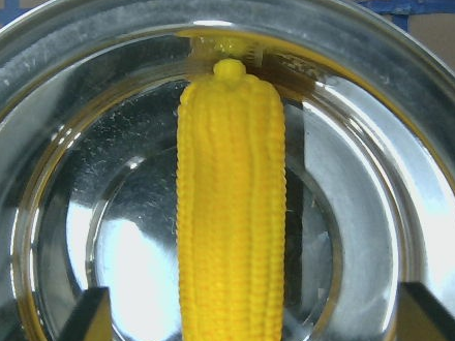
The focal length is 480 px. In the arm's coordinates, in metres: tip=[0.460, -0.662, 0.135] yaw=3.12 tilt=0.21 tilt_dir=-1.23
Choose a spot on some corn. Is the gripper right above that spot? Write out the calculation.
Corn: pixel (230, 138)
Spot straight below the gripper: (252, 271)
Gap right in the picture ≈ -0.008 m
Gap up in the picture ≈ 0.057 m
Picture right, in the arm's axes = (cos(yaw), sin(yaw)) = (cos(3.12), sin(3.12)) = (-1.000, 0.022)
Picture up, in the arm's axes = (-sin(yaw), cos(yaw)) = (-0.022, -1.000)
Move = gap right × picture right + gap up × picture up = -0.008 × (-1.000, 0.022) + 0.057 × (-0.022, -1.000) = (0.007, -0.057) m
New position = tip + move = (0.460, -0.662) + (0.007, -0.057) = (0.467, -0.719) m
Length of the move = √(0.007² + (-0.057)²) = 0.057 m
Lined up (within 0.02 m)? 0.057 ≥ 0.02, so no
